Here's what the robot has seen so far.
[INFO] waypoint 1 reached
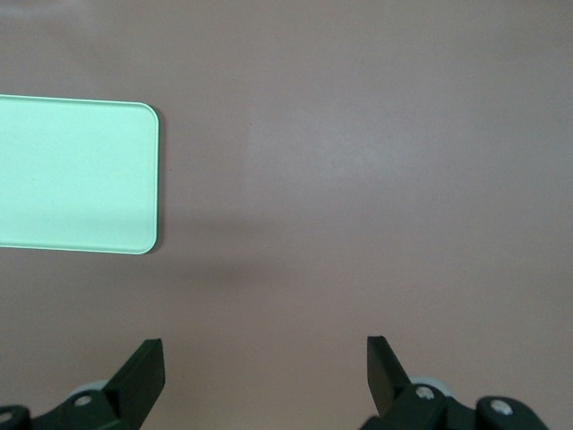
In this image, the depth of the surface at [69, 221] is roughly 61.9 cm.
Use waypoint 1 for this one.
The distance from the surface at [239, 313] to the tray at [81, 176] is 37.6 cm.
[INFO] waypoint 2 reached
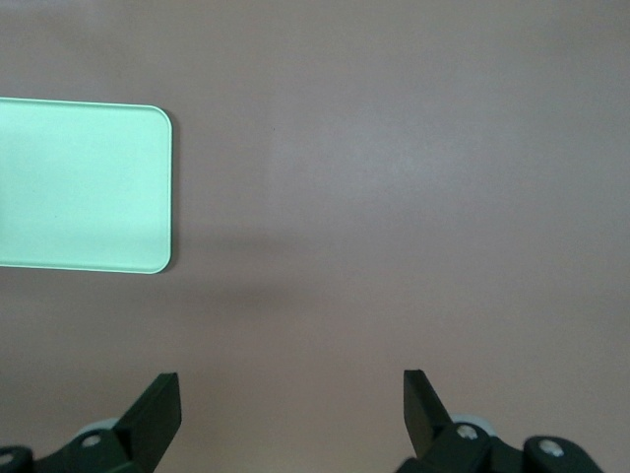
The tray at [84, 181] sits 60.6 cm from the camera.
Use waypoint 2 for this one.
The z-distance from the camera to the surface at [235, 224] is 61.6 cm.
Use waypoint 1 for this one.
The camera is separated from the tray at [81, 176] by 61.1 cm.
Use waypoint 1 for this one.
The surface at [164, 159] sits 61.0 cm from the camera.
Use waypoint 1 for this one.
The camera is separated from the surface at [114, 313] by 64.1 cm.
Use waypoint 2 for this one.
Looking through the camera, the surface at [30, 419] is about 65.8 cm away.
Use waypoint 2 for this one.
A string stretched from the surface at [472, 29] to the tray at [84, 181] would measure 65.3 cm.
